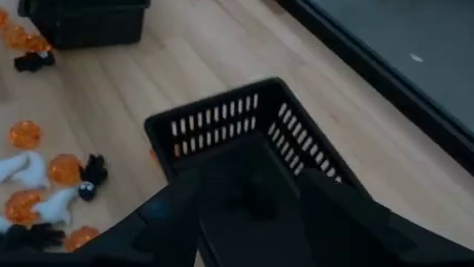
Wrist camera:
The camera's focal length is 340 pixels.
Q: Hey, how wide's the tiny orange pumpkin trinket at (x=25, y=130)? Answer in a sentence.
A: A gripper closing on the tiny orange pumpkin trinket at (x=25, y=130) needs an opening of about 1.0 in.
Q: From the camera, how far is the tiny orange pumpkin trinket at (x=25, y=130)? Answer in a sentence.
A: From the viewpoint of this photo, the tiny orange pumpkin trinket at (x=25, y=130) is 10.9 in away.
